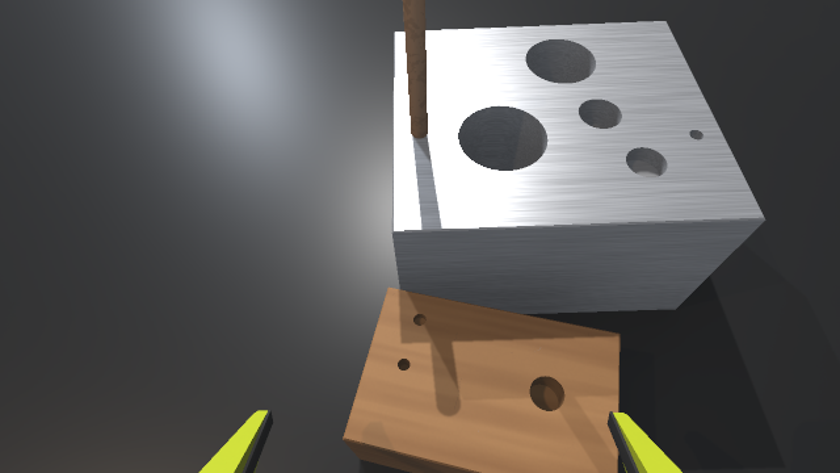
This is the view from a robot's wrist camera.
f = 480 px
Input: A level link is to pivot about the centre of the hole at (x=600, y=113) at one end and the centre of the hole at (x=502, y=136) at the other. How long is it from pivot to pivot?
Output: Around 3.8 centimeters.
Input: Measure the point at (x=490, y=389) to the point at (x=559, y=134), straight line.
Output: Around 8.9 centimeters.
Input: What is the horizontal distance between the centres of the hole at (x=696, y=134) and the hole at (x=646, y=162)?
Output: Around 2.3 centimeters.
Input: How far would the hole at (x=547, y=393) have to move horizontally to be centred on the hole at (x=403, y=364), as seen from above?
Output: Around 4.5 centimeters.
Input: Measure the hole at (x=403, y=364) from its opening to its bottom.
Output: Around 0.6 centimeters.
